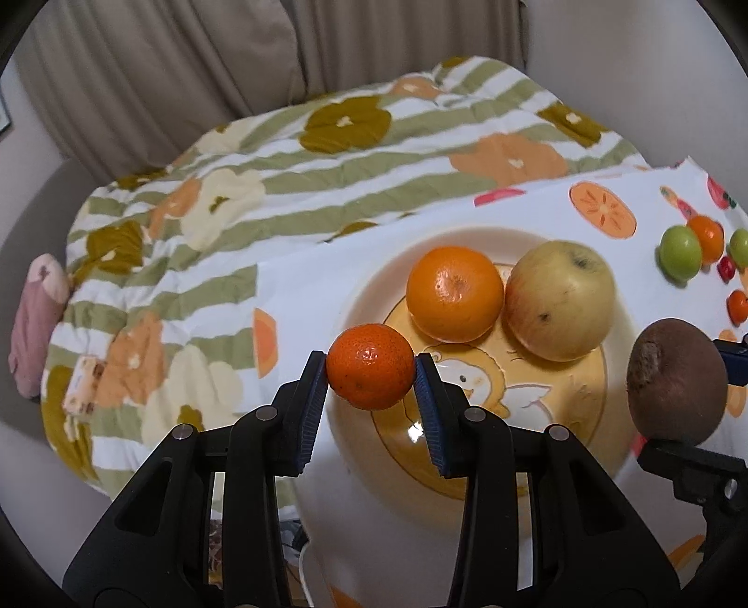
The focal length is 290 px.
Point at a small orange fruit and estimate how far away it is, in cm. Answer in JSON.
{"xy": [456, 288], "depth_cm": 15.0}
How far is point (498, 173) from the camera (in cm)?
52.0
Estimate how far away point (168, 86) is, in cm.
67.1
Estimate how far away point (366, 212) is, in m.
0.547
